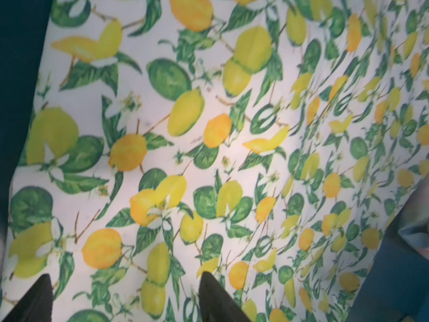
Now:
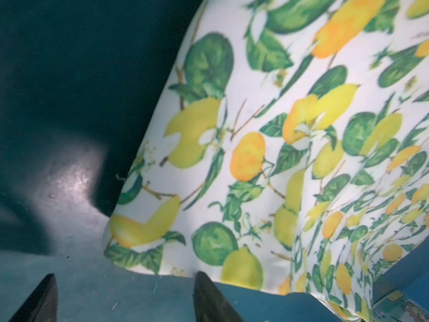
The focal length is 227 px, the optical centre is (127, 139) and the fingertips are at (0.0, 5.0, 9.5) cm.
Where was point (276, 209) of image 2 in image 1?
[141, 283]
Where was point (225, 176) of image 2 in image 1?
[84, 269]
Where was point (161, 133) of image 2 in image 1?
[7, 257]
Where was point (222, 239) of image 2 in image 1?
out of view
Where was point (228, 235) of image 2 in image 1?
[101, 318]
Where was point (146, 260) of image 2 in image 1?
out of view
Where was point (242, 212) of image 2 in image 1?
[110, 294]
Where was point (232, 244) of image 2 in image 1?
out of view
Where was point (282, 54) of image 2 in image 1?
[92, 179]
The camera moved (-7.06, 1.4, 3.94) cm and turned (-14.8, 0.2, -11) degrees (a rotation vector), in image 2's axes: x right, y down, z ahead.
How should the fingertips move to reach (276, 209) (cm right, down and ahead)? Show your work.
In image 1: (141, 283)
Lens distortion: small
Corrected for the turn = (141, 283) rotated by (14.8, -0.2, 11) degrees = (119, 211)
Disparity in x = 119 - 276 = -157 px
Pixels from centre = 119 - 127 = -8 px
Depth = (focal length * move right - pixels from centre * move ahead) / disparity = (227 * (-7.06) - (-8) * 3.94) / (-157) = (-1602.62 - (-31.52)) / (-157) = -1571.1 / (-157) = 10.0 cm
Right of the camera ~ 6.6 cm
Down from the camera ~ 2.9 cm
Offset = (right, down, depth) - fingertips = (6.6, 2.9, 10.0) - (0.0, 5.0, 9.5) = (6.6, -2.1, 0.5) cm
Between the fingers? no
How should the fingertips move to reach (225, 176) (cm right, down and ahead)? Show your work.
In image 1: (84, 269)
Lens distortion: small
Corrected for the turn = (84, 269) rotated by (14.8, -0.2, 11) degrees = (71, 191)
Disparity in x = 71 - 225 = -154 px
Pixels from centre = 71 - 127 = -56 px
Depth = (focal length * move right - pixels from centre * move ahead) / disparity = (227 * (-7.06) - (-56) * 3.94) / (-154) = (-1602.62 - (-220.64)) / (-154) = -1381.98 / (-154) = 9.0 cm
Right of the camera = (x - centre x) * depth / focal length = (225 - 127) * 9.0 / 227 = 3.9 cm
Down from the camera = (y - centre y) * depth / focal length = (176 - 139) * 9.0 / 227 = 1.5 cm
Offset = (right, down, depth) - fingertips = (3.9, 1.5, 9.0) - (0.0, 5.0, 9.5) = (3.9, -3.5, -0.5) cm
Between the fingers? no
